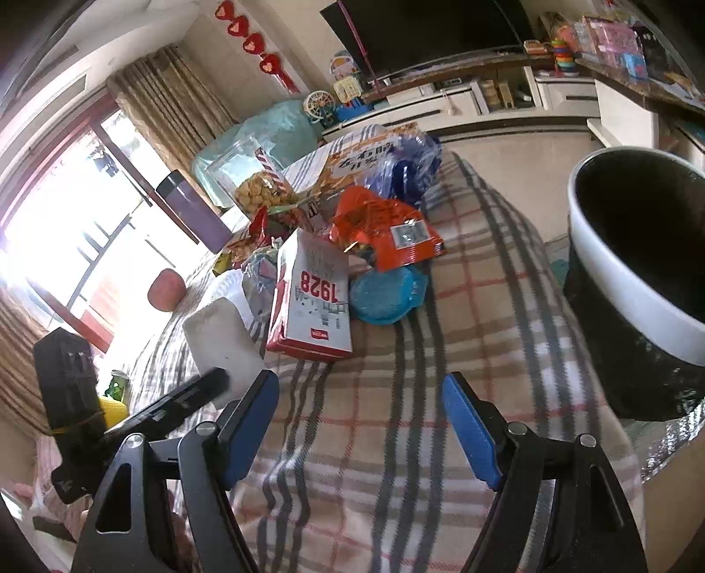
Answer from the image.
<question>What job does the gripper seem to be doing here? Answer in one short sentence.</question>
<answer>It seems to be picking up or sorting items from a cluttered table.</answer>
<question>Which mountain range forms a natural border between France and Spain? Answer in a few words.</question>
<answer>The Pyrenees</answer>
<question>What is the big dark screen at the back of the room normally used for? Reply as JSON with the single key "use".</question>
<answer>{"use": "watching shows and videos"}</answer>
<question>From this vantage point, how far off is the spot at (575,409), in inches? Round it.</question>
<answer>~3 inches</answer>
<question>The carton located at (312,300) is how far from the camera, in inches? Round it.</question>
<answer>~6 inches</answer>
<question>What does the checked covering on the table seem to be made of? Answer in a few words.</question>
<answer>Woven fabric</answer>
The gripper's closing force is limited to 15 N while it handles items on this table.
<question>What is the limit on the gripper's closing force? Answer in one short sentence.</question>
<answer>The closing force is limited to 15 N.</answer>
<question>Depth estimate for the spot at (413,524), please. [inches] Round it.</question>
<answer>~4 inches</answer>
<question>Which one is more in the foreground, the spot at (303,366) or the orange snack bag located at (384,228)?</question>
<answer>the orange snack bag located at (384,228)</answer>
